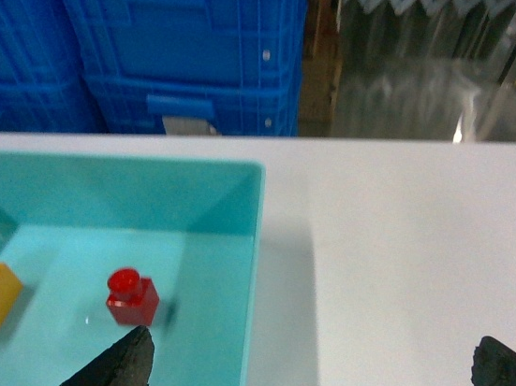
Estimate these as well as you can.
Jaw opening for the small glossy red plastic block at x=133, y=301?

Just about 4.4 centimetres.

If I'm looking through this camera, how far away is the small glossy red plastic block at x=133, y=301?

Depth: 31.5 centimetres.

